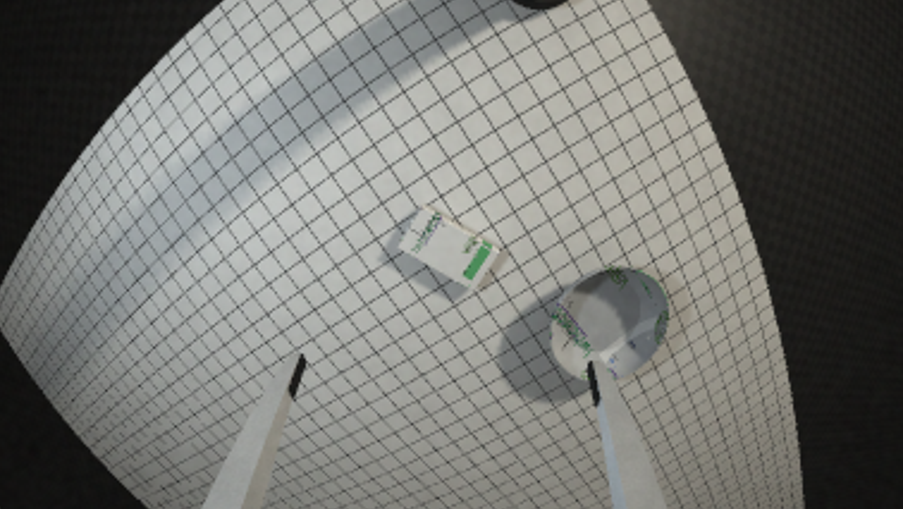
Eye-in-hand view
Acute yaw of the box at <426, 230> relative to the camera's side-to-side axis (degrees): 31
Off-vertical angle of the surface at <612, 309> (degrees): 90
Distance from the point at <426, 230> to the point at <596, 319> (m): 0.221
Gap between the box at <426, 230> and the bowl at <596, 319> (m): 0.080
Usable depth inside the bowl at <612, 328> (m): 0.032
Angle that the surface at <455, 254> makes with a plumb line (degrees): 90
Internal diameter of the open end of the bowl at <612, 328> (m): 0.140
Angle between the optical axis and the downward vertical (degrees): 17
